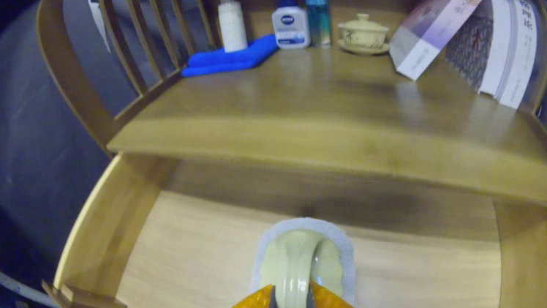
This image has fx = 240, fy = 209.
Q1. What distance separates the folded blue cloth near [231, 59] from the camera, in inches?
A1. around 13.4 inches

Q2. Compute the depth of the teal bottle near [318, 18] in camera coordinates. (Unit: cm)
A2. around 33.9 centimeters

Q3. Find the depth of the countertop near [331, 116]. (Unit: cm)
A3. around 20.7 centimeters

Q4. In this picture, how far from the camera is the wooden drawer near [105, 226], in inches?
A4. around 9.2 inches

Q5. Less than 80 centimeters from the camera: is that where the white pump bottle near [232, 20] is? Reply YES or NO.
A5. YES

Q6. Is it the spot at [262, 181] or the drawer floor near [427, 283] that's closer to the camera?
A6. the drawer floor near [427, 283]

